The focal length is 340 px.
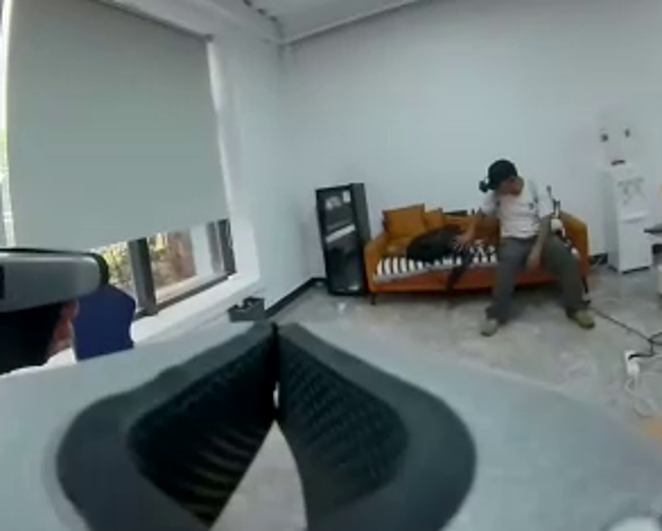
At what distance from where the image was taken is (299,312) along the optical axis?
3.210 m

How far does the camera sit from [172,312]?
231.4 cm

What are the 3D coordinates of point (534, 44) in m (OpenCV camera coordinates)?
(1.985, -1.861, 2.540)

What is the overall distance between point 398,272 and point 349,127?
1574 millimetres

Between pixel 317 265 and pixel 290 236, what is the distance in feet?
1.666

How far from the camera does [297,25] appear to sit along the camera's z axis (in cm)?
308.9

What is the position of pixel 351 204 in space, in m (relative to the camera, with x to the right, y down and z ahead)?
(0.201, -0.567, 3.235)

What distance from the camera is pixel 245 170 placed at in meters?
2.866

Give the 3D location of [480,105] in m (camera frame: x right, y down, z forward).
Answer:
(1.449, -1.400, 2.882)

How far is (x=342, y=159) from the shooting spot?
3.476m

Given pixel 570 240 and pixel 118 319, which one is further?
pixel 570 240

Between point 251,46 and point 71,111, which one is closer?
point 71,111

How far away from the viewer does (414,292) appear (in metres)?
3.280

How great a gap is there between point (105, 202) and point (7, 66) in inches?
39.33

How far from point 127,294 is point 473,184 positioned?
2.972m

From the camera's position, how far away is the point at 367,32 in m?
2.986

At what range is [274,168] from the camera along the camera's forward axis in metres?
3.283

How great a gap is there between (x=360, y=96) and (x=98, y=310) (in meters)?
3.011

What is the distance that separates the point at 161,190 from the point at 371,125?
85.09 inches

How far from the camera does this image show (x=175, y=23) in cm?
203.6

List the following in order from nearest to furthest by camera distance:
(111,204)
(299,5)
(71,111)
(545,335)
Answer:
(71,111)
(111,204)
(545,335)
(299,5)

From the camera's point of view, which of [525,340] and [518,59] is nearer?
[525,340]

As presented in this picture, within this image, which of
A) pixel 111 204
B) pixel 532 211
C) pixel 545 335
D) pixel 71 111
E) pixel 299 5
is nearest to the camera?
pixel 71 111
